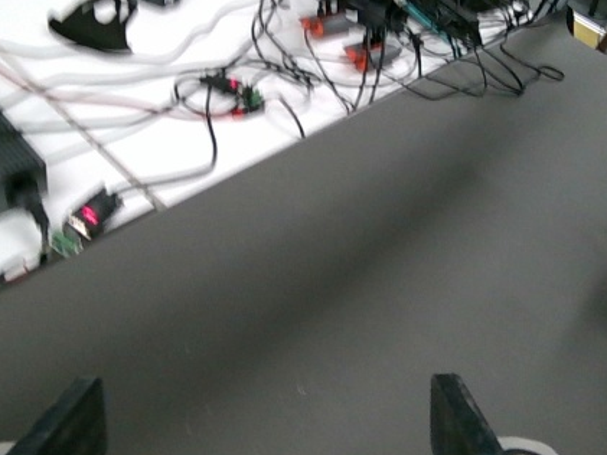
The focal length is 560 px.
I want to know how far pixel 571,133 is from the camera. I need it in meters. 0.994 m
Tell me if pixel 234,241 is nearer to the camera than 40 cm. No
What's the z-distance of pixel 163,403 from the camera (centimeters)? 48.0 cm
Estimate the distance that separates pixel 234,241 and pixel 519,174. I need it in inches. 19.0 in
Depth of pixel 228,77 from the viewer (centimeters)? 82.1 cm
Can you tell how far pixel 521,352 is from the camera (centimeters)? 62.2 cm
